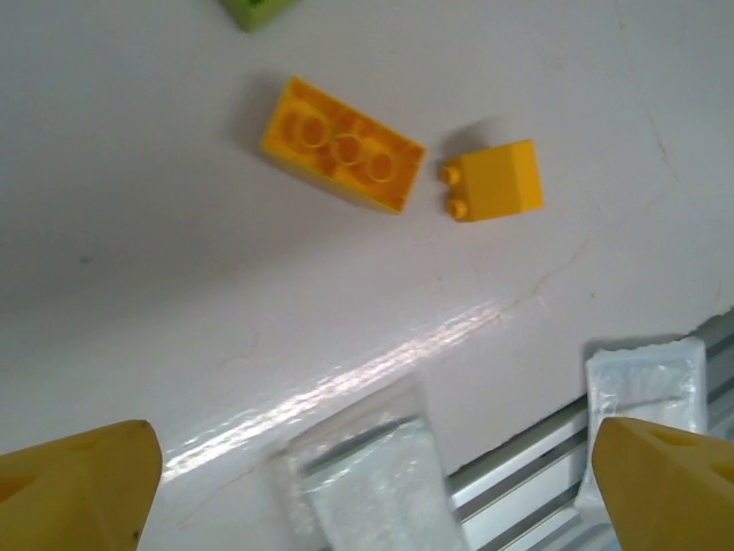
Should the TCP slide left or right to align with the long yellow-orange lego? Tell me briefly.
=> left
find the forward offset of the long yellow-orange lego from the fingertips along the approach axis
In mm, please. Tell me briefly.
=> I'd say 120 mm.
